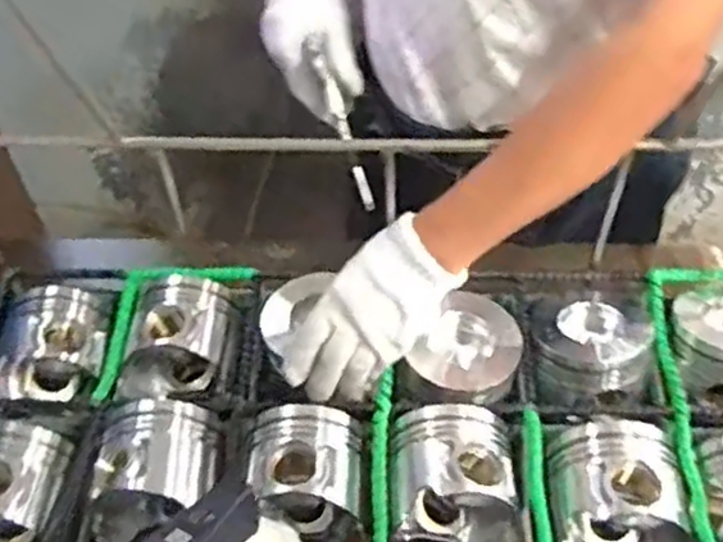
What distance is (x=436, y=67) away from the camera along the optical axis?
77.3 cm

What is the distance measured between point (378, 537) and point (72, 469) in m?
0.280

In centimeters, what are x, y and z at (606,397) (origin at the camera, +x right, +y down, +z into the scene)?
(22.8, 12.0, 77.5)

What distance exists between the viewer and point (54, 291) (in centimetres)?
84.5

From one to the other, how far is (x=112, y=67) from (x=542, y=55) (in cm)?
75.3

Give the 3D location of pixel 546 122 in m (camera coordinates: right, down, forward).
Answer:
(0.143, -0.113, 0.658)

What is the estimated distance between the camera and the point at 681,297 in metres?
0.824

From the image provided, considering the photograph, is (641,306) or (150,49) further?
(150,49)

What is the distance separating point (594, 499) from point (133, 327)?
453mm

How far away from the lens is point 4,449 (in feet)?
2.385

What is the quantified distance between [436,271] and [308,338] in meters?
0.127

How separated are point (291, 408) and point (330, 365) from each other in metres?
0.051

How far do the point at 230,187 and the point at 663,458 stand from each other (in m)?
0.811

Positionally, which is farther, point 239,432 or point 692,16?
point 239,432

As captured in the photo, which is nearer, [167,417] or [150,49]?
[167,417]

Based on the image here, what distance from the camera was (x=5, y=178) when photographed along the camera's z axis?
1.119 metres

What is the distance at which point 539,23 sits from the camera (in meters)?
0.709

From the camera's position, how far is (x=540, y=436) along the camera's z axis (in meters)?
0.715

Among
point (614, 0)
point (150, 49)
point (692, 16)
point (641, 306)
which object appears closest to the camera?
point (692, 16)

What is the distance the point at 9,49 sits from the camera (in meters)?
1.108

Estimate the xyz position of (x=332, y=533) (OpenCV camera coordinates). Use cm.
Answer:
(-2.6, 23.4, 72.8)

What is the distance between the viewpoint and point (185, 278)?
0.841 m

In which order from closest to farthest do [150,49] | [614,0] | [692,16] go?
[692,16] → [614,0] → [150,49]
